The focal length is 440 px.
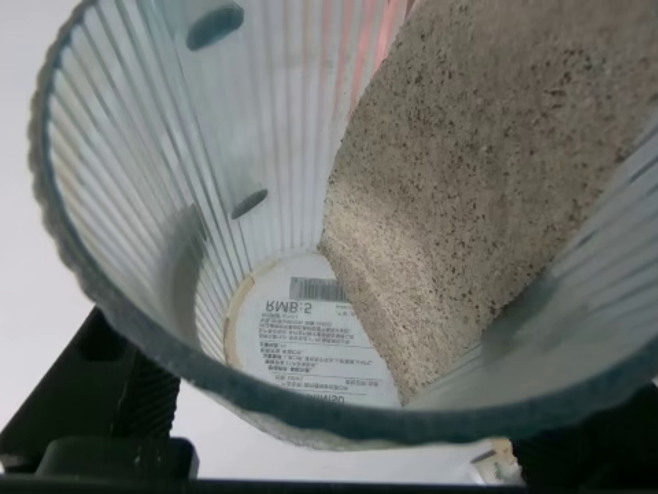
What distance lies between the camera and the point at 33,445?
65 mm

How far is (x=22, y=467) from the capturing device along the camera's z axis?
0.063 m

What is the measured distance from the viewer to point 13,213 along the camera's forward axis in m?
0.339

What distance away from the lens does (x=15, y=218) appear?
340 mm

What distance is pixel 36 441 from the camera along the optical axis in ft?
0.214

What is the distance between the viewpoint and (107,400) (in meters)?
0.072
